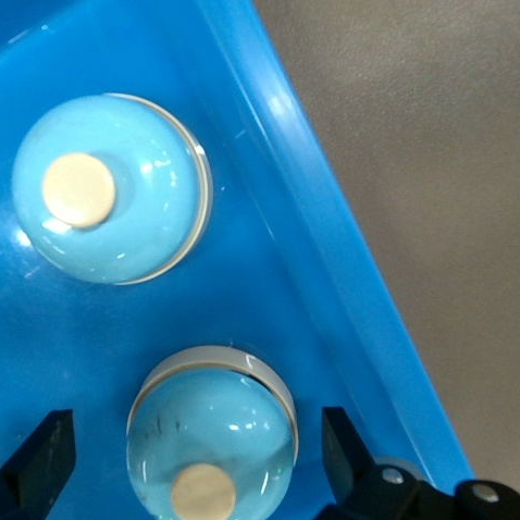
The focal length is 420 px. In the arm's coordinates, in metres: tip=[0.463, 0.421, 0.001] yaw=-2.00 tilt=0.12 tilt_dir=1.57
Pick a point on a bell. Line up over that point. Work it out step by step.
Bell: pixel (212, 430)
Going straight down, the gripper lands at: (197, 416)
Offset right in the image ≈ 0.010 m
Offset up in the image ≈ 0.014 m (measured in the arm's xy plane; from this camera angle, the point appears below the landing spot)
Image right, in the arm's axes = (cos(yaw), sin(yaw)) = (cos(-2.00), sin(-2.00)) = (-0.416, -0.909)
Image up, in the arm's axes = (-sin(yaw), cos(yaw)) = (0.909, -0.416)
Move = offset right · image right + offset up · image up = 0.010 · (-0.416, -0.909) + 0.014 · (0.909, -0.416) = (0.009, -0.015) m
Goal = tip + move = (0.463, 0.421) + (0.009, -0.015) = (0.472, 0.406) m
Distance to move = √(0.009² + (-0.015)²) = 0.017 m
Lined up before the move (within 0.02 m)? 0.017 < 0.02, so yes
